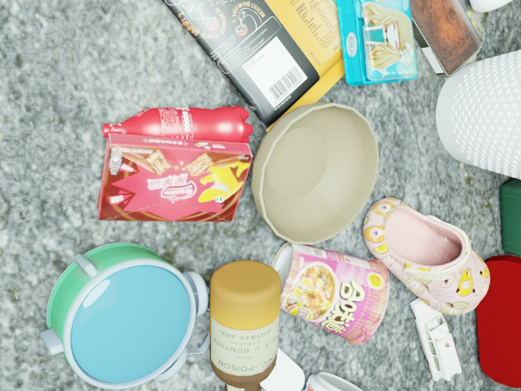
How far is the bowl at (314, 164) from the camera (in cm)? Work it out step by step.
Opposite edges: (315, 103), (314, 244)
Real size ≈ 14.8 cm
Apparent size = √((315 - 314)² + (244 - 103)²) = 141 px
Focal length ≈ 570 px
Distance = focal length × real size / apparent size = 570 × 14.8 / 141 = 59.8 cm
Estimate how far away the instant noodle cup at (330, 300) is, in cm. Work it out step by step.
Opposite edges: (271, 265), (389, 289)
Real size ≈ 13.0 cm
Apparent size = √((389 - 271)² + (289 - 265)²) = 120 px
Distance = focal length × real size / apparent size = 570 × 13.0 / 120 = 61.8 cm
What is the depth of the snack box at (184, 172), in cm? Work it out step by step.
Opposite edges: (102, 174), (245, 184)
Real size ≈ 13.7 cm
Apparent size = √((245 - 102)² + (184 - 174)²) = 143 px
Distance = focal length × real size / apparent size = 570 × 13.7 / 143 = 54.6 cm
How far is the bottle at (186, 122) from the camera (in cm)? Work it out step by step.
Opposite edges: (102, 126), (251, 126)
Real size ≈ 14.5 cm
Apparent size = 251 - 102 = 149 px
Distance = focal length × real size / apparent size = 570 × 14.5 / 149 = 55.5 cm
